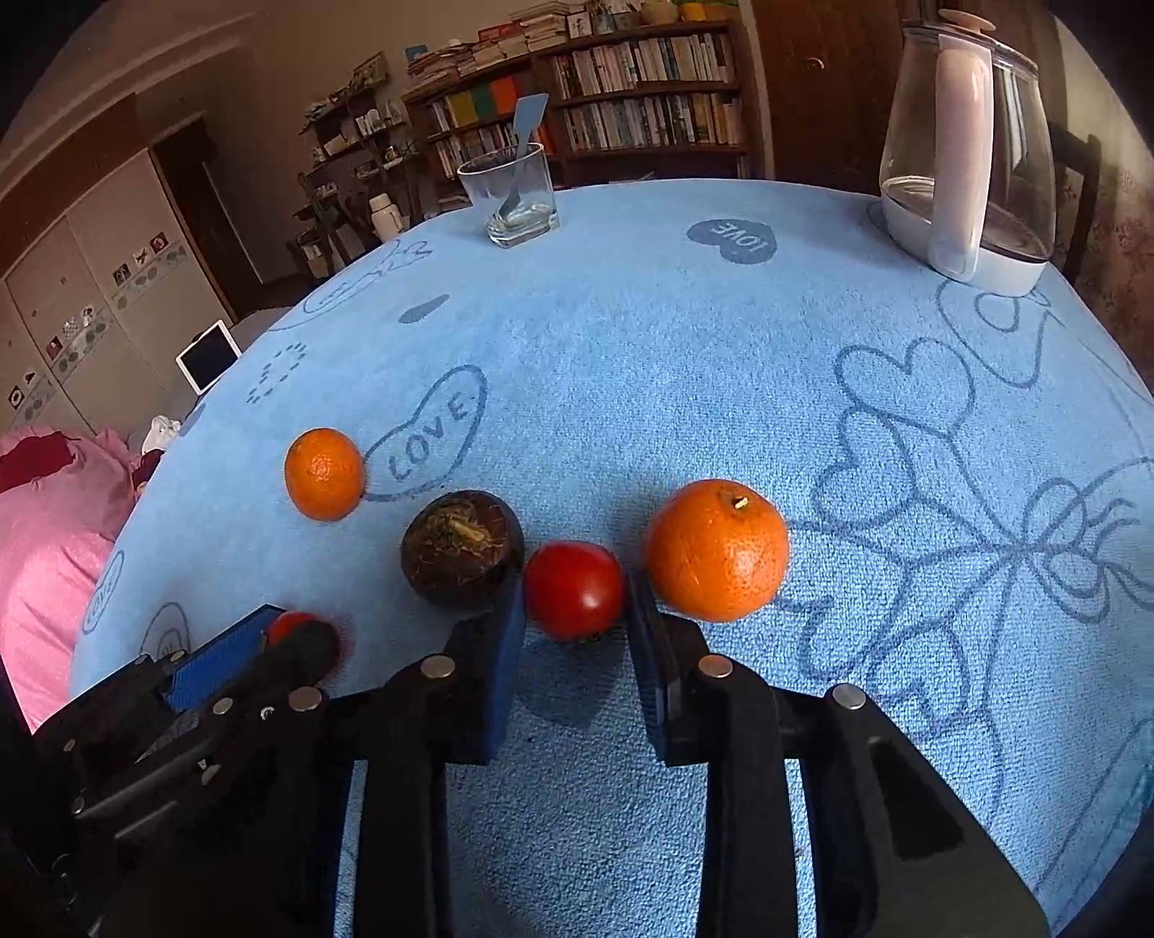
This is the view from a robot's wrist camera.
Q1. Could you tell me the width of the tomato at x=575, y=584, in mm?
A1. Roughly 26 mm.

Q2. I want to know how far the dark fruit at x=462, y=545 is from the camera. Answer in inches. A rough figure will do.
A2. 5 in.

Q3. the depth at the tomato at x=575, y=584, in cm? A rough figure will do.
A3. Looks like 11 cm.

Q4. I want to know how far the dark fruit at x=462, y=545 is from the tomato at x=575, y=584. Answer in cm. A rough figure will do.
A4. About 4 cm apart.

